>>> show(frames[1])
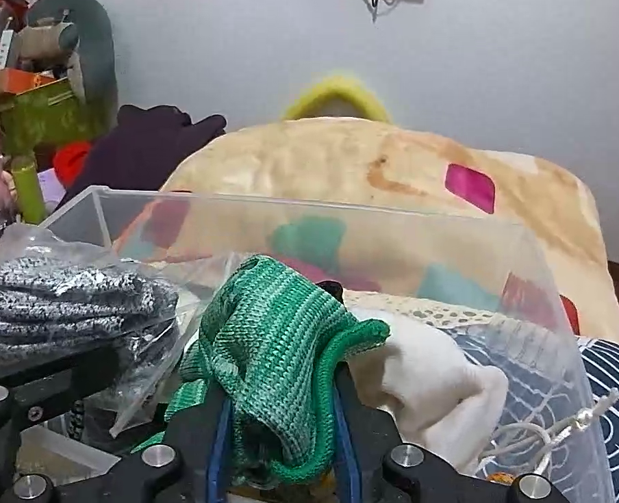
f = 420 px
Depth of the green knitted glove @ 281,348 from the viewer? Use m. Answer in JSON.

{"result_m": 0.097}

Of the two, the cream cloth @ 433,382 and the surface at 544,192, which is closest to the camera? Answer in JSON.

{"result": "cream cloth @ 433,382"}

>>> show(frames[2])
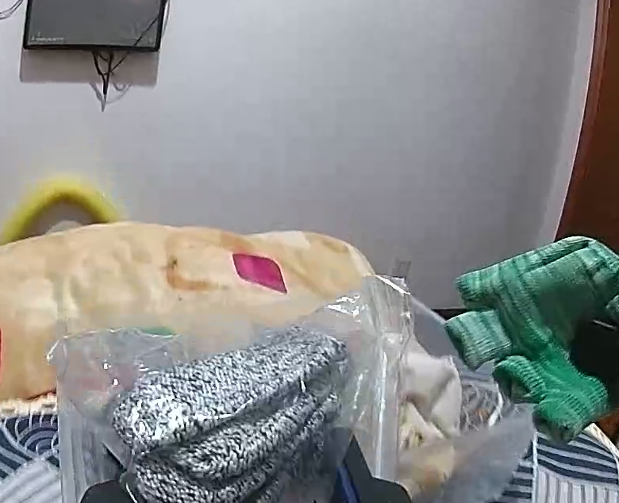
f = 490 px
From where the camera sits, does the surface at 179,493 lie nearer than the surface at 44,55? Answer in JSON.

{"result": true}

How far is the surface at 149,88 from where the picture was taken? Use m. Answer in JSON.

{"result_m": 1.376}

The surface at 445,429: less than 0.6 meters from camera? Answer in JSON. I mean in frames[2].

{"result": true}

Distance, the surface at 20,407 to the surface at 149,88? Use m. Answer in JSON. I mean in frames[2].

{"result_m": 1.277}

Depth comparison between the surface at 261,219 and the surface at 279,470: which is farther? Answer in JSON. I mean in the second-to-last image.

{"result": "surface at 261,219"}

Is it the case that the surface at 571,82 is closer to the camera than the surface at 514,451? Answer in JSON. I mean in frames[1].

{"result": false}

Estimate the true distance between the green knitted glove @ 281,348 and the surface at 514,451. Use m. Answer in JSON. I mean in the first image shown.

{"result_m": 0.084}

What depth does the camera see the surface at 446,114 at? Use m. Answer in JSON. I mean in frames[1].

{"result_m": 1.340}

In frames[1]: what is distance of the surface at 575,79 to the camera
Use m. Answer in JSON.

{"result_m": 1.132}

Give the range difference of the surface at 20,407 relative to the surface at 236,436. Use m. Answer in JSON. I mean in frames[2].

{"result_m": 0.199}

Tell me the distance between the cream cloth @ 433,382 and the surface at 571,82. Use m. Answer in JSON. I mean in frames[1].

{"result_m": 1.461}

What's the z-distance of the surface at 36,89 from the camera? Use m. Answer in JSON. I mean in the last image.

{"result_m": 1.228}

